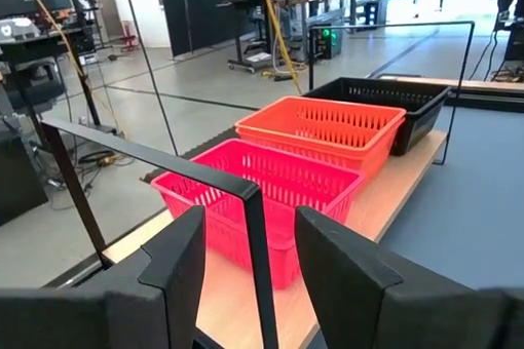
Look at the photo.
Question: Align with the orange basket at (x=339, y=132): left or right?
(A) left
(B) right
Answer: (B) right

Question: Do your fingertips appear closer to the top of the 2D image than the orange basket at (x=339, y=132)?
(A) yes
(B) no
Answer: (B) no

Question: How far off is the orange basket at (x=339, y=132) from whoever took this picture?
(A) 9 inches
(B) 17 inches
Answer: (B) 17 inches

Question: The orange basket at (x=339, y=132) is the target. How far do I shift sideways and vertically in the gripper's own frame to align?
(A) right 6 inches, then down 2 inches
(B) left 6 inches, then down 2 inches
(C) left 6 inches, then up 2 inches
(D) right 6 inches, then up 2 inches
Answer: (A) right 6 inches, then down 2 inches

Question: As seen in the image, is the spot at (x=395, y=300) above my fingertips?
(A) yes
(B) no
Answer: (B) no

